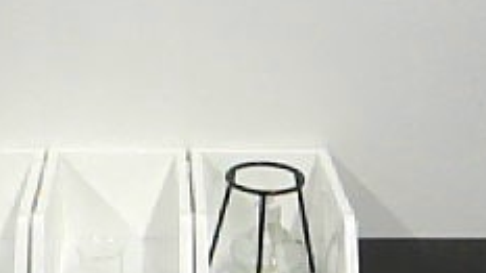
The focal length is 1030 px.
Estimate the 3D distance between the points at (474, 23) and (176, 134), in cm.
34.3
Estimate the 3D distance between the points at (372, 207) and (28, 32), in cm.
43.7
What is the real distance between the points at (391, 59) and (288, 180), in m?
0.17
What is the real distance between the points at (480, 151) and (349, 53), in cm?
19.7
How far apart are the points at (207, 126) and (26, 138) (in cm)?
20.4
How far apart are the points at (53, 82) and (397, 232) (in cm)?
43.2
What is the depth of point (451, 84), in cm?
112.8
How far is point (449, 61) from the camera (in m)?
1.12
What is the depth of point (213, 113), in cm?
114.5
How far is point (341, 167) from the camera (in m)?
1.16
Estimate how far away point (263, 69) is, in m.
1.12
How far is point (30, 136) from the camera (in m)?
1.15
